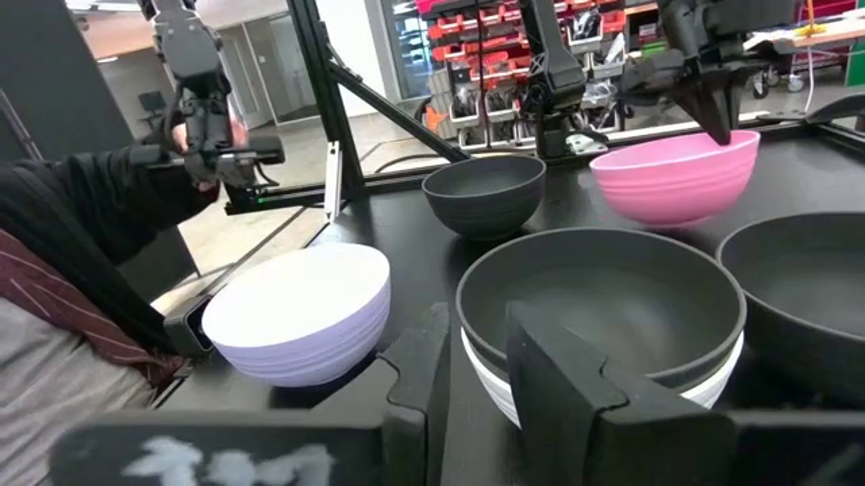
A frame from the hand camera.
In its own frame, the gripper should go toward the white bowl at (710, 393) by 4.6 inches right and 3.1 inches down.
The left/right gap between the gripper fingers and the matt black bowl at (794, 255) measures 9.9 inches right.
Horizontally, the smooth pink bowl at (673, 180) is offset from the gripper to the right.
Depth-wise, along the approach, the matt black bowl at (794, 255) lies in front of the fingers by 7.7 inches.
The camera is separated from the white bowl at (710, 393) by 7.8 inches.
